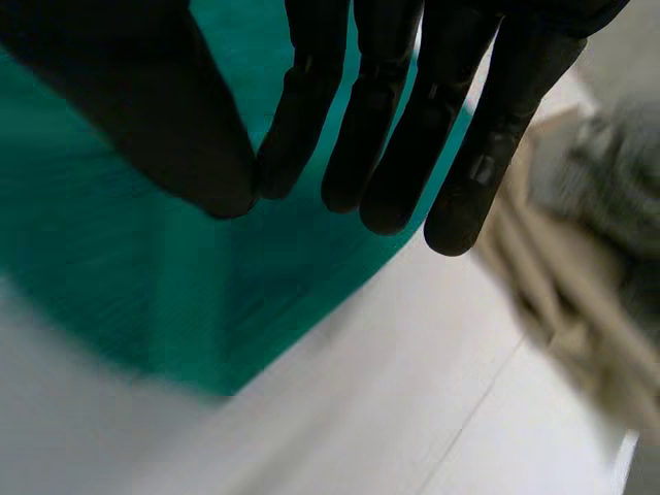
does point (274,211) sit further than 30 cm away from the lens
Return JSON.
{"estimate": false}
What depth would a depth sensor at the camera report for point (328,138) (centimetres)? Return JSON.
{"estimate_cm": 24.7}
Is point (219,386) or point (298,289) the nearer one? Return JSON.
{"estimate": "point (219,386)"}
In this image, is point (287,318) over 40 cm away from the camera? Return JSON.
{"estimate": false}
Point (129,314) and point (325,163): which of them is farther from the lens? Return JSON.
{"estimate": "point (325,163)"}
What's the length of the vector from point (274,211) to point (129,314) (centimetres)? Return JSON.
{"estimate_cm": 8.4}
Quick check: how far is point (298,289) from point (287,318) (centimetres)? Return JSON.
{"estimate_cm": 1.6}
